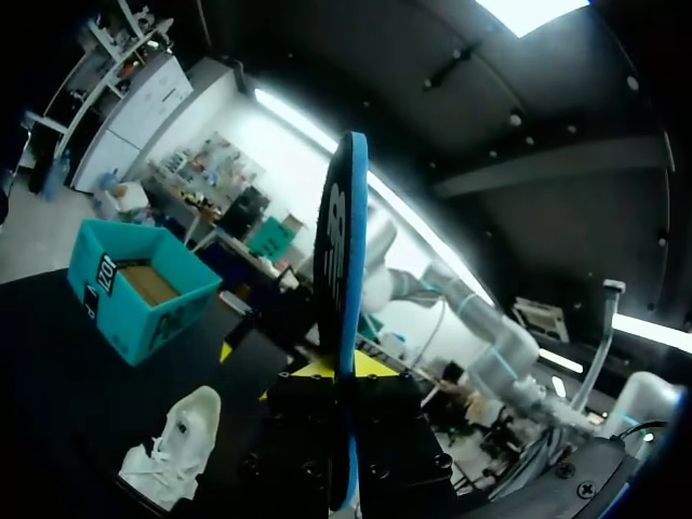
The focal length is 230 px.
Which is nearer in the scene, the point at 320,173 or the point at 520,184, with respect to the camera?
the point at 520,184

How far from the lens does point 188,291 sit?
62.5 centimetres

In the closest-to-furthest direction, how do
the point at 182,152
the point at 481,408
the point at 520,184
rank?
the point at 520,184
the point at 182,152
the point at 481,408

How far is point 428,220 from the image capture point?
3.165 m

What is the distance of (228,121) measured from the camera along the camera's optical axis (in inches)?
108.10

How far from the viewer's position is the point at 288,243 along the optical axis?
9.166 ft

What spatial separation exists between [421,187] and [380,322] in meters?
2.137

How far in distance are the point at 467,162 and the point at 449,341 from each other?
10.067 feet

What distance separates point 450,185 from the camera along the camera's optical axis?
2.706m

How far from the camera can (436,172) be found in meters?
2.989

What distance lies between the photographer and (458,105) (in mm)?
1764

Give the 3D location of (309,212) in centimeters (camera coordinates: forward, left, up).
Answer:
(312.7, 52.5, 74.5)

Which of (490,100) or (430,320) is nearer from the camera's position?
(490,100)

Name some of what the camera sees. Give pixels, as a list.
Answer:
- insole [344, 303]
- shoe [178, 448]

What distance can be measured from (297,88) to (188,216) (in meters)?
2.569

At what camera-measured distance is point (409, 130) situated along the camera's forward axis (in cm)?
267.9

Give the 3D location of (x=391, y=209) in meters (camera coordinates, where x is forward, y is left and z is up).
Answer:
(3.471, -0.703, 0.884)

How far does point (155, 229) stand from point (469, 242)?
4.155m
